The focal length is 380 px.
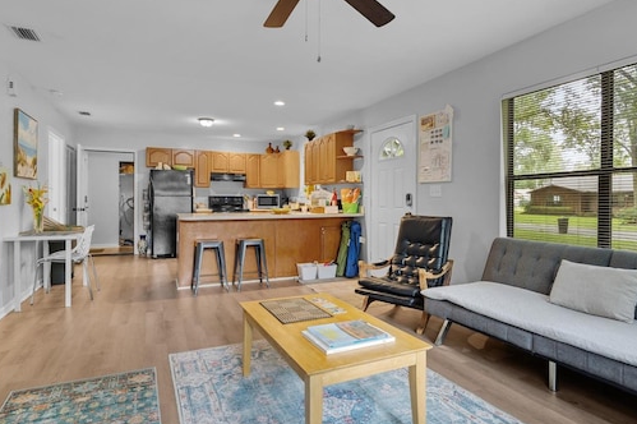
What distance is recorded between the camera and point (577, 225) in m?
3.02

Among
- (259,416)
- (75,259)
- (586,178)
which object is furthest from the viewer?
(75,259)

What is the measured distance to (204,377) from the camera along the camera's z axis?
2.43 m

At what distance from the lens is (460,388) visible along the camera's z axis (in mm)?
2319

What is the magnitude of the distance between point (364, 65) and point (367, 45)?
1.77 ft

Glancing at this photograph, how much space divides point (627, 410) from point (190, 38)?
156 inches

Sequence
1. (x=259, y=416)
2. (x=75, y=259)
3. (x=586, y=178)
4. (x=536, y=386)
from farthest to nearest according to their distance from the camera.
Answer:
(x=75, y=259)
(x=586, y=178)
(x=536, y=386)
(x=259, y=416)

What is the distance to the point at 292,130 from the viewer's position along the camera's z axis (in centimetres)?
756

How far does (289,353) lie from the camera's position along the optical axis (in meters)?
1.78

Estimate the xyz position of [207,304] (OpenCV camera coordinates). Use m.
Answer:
(-1.18, 0.98, 4.07)

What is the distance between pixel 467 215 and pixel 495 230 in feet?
1.24

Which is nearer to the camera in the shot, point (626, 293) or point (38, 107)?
point (626, 293)

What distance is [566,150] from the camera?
3.05 metres

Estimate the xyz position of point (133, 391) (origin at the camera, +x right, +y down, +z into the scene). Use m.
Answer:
(-1.09, 1.05, 2.27)

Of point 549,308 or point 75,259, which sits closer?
point 549,308

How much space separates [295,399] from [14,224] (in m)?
3.70

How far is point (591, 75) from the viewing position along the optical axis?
279 cm

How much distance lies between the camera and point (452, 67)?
392cm

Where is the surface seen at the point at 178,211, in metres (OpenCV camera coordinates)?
(-2.74, -0.03, 7.35)

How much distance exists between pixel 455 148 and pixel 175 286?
12.5 feet

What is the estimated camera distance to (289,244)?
5457mm

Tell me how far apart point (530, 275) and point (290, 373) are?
199 centimetres

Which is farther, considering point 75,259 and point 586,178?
point 75,259
